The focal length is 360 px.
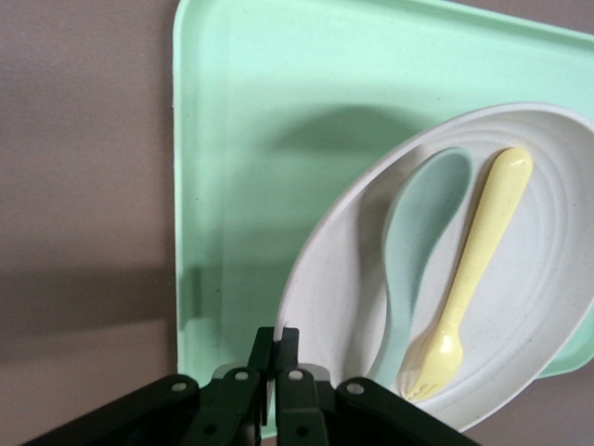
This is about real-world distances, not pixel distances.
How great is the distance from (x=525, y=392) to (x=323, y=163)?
12.17 inches

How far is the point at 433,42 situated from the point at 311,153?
9.0 cm

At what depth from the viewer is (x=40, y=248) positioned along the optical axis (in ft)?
0.54

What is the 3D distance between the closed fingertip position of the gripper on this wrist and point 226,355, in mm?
60

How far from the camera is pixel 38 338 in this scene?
0.18m

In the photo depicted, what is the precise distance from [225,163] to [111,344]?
11.3 centimetres

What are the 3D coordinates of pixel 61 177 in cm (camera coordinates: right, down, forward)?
(-10.5, -2.2, 15.7)

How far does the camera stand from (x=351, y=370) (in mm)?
201

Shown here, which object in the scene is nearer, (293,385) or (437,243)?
(293,385)

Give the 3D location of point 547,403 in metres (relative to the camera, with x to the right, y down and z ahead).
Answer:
(0.245, 0.175, 0.353)

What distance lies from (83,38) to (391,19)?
141mm

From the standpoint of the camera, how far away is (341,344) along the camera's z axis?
0.629 ft

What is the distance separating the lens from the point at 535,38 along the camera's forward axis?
21.1 centimetres

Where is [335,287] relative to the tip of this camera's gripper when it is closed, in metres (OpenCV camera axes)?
(0.028, -0.033, 0.012)

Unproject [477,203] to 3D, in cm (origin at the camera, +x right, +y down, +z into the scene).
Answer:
(9.6, -1.3, 19.4)

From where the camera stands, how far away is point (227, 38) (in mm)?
157

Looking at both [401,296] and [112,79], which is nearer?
[112,79]

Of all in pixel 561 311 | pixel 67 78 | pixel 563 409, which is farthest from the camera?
pixel 563 409

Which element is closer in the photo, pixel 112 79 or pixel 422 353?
pixel 112 79

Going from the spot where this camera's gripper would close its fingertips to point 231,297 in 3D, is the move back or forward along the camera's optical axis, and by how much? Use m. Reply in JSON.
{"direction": "forward", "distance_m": 0.037}

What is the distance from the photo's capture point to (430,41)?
191mm

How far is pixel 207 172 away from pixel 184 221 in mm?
26

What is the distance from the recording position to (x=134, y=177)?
0.17 meters

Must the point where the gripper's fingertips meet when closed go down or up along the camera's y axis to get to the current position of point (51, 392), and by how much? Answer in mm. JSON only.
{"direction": "down", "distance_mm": 25}

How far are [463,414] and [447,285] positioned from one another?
0.09 metres

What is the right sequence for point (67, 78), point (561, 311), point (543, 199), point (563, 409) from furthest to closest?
1. point (563, 409)
2. point (561, 311)
3. point (543, 199)
4. point (67, 78)

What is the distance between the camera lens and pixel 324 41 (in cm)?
17.3
